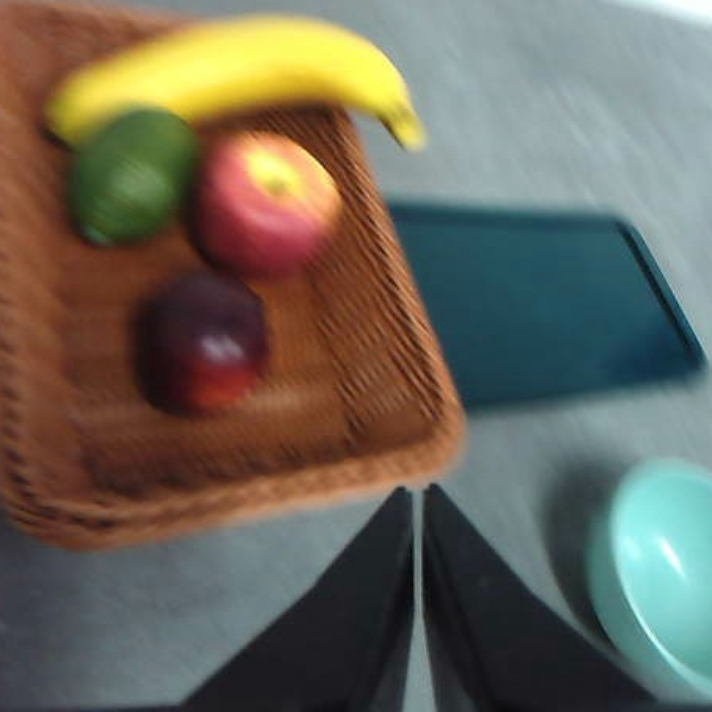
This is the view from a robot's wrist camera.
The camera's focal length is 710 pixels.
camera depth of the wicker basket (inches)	15.0
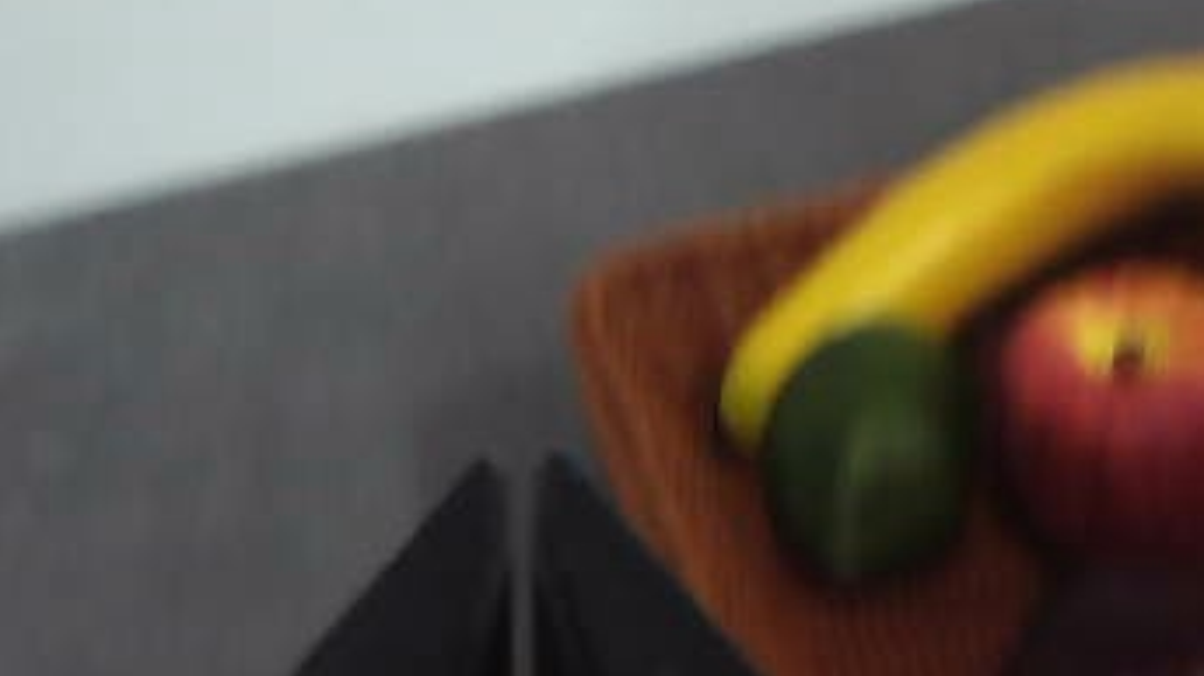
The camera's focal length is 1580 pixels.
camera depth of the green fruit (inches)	15.8
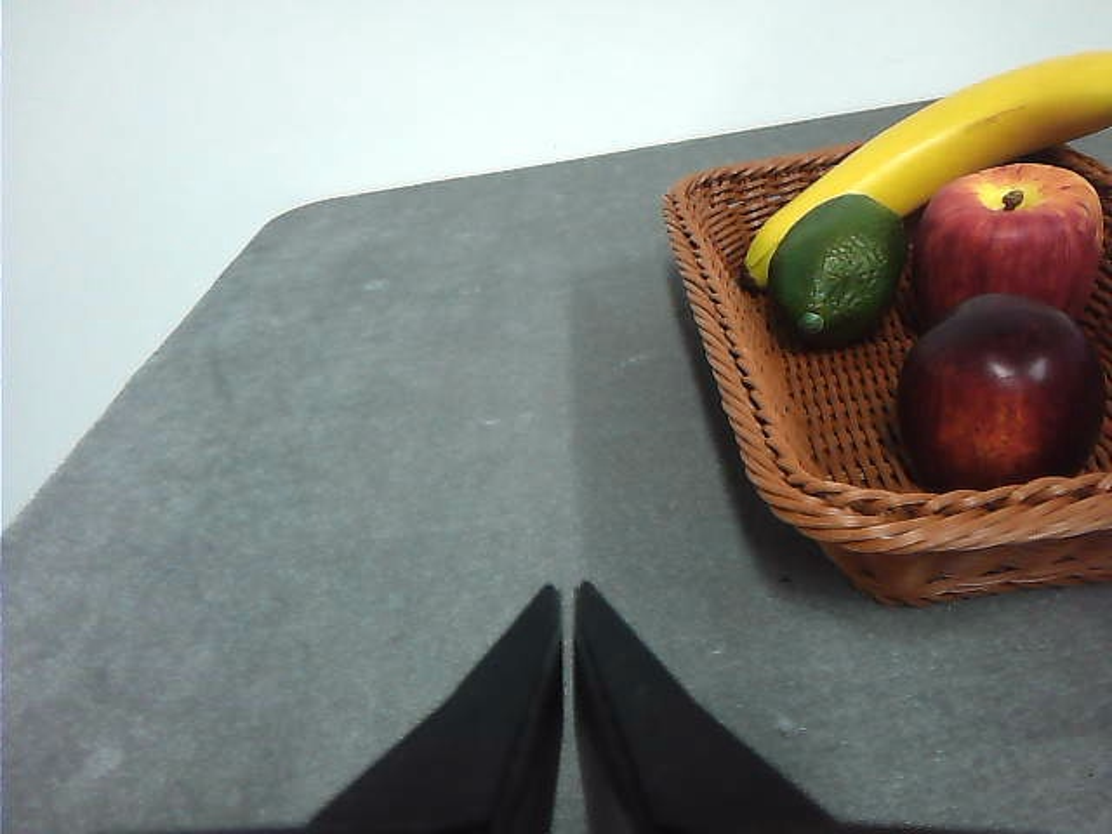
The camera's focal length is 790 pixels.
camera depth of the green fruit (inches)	13.2
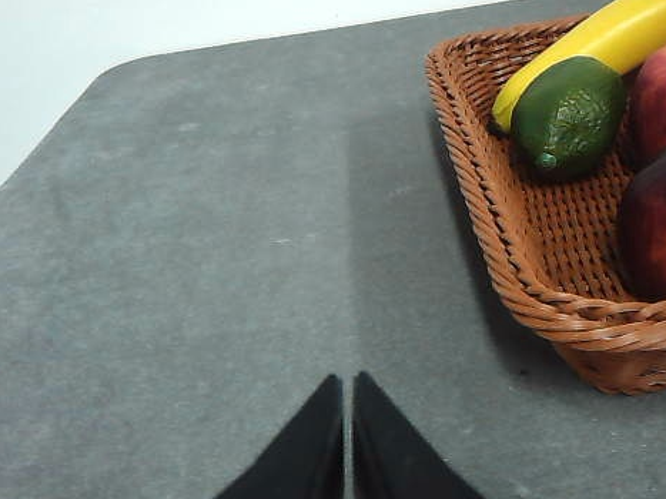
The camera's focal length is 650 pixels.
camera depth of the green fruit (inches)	13.2
